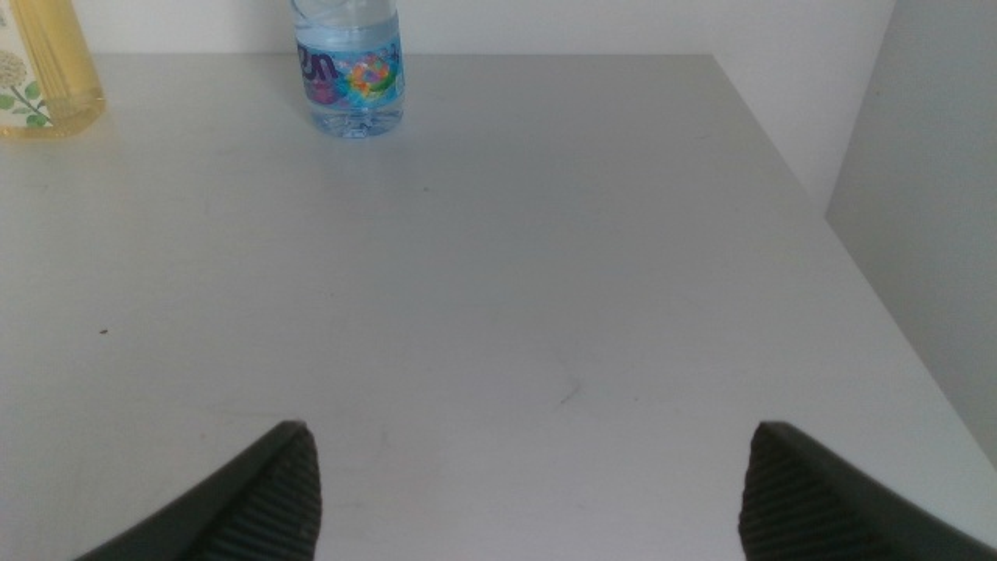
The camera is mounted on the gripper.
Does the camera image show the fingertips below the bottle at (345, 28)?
Yes.
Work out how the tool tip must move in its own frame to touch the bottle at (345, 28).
Estimate: 10.1 cm to the left, 6.9 cm up and 35.9 cm forward.
